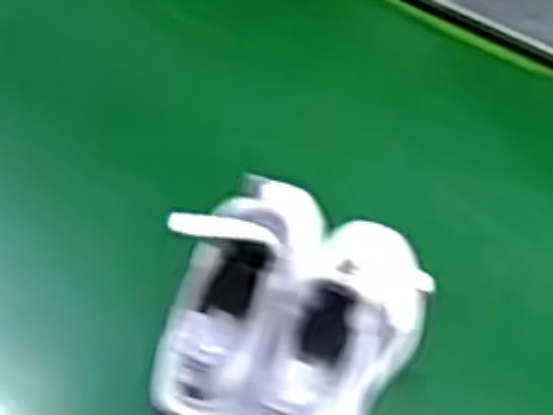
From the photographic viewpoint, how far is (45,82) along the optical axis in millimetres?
1203

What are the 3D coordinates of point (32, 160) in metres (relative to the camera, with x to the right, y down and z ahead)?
(-0.278, -0.053, 1.219)

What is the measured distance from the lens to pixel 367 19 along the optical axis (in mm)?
1206

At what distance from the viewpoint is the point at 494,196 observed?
46.82 inches

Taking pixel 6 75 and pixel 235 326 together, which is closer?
pixel 235 326

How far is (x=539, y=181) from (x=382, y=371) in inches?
18.36

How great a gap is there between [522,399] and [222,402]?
533 millimetres

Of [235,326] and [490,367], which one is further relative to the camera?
[490,367]

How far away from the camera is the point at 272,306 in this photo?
30.47 inches

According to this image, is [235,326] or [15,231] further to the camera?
[15,231]

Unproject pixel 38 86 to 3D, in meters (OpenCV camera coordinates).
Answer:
(-0.269, -0.136, 1.200)

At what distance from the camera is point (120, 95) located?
122.3 cm

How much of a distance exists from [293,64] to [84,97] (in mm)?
242

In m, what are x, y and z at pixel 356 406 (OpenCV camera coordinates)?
(0.056, 0.140, 0.765)

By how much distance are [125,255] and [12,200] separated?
0.475 feet

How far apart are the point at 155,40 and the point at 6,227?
273 millimetres

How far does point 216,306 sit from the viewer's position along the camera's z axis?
81.4 cm

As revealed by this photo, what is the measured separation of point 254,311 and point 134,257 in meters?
0.508

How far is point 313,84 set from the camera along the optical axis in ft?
4.029

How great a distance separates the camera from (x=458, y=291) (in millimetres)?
1212

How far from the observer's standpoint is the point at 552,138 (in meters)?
1.157
